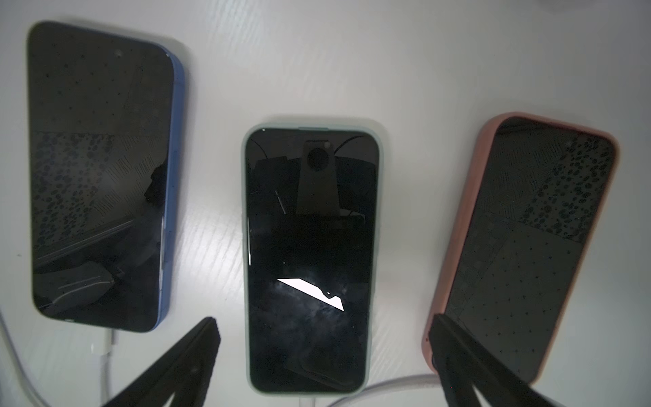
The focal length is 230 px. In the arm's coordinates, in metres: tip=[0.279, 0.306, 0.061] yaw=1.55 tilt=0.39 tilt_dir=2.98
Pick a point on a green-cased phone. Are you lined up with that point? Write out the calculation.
Green-cased phone: at (310, 260)
Spot straight below the gripper: (320, 288)
Offset right in the image ≈ -0.006 m
Offset up in the image ≈ 0.016 m
Image right, in the arm's axes = (cos(yaw), sin(yaw)) = (cos(1.55), sin(1.55)) = (0.021, 1.000)
Image up, in the arm's axes = (-sin(yaw), cos(yaw)) = (-1.000, 0.021)
Move = offset right × image right + offset up × image up = -0.006 × (0.021, 1.000) + 0.016 × (-1.000, 0.021) = (-0.016, -0.006) m
Goal = tip + move = (0.279, 0.306) + (-0.016, -0.006) = (0.263, 0.300) m
Distance to move = √((-0.016)² + (-0.006)²) = 0.017 m
Lined up (within 0.02 m)? 0.017 < 0.02, so yes
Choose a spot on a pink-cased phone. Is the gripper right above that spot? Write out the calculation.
Pink-cased phone: at (528, 246)
Spot straight below the gripper: (320, 288)
Offset right in the image ≈ 0.120 m
Offset up in the image ≈ 0.023 m
Image right, in the arm's axes = (cos(yaw), sin(yaw)) = (cos(1.55), sin(1.55)) = (0.021, 1.000)
Image up, in the arm's axes = (-sin(yaw), cos(yaw)) = (-1.000, 0.021)
Move = offset right × image right + offset up × image up = 0.120 × (0.021, 1.000) + 0.023 × (-1.000, 0.021) = (-0.020, 0.120) m
Goal = tip + move = (0.279, 0.306) + (-0.020, 0.120) = (0.259, 0.426) m
Distance to move = √((-0.020)² + 0.120²) = 0.122 m
Lined up (within 0.02 m)? 0.122 ≥ 0.02, so no
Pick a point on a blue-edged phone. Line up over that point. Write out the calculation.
Blue-edged phone: at (99, 176)
Spot straight below the gripper: (320, 288)
Offset right in the image ≈ -0.117 m
Offset up in the image ≈ 0.059 m
Image right, in the arm's axes = (cos(yaw), sin(yaw)) = (cos(1.55), sin(1.55)) = (0.021, 1.000)
Image up, in the arm's axes = (-sin(yaw), cos(yaw)) = (-1.000, 0.021)
Move = offset right × image right + offset up × image up = -0.117 × (0.021, 1.000) + 0.059 × (-1.000, 0.021) = (-0.061, -0.116) m
Goal = tip + move = (0.279, 0.306) + (-0.061, -0.116) = (0.218, 0.190) m
Distance to move = √((-0.061)² + (-0.116)²) = 0.131 m
Lined up before the move (within 0.02 m)? 0.131 ≥ 0.02, so no
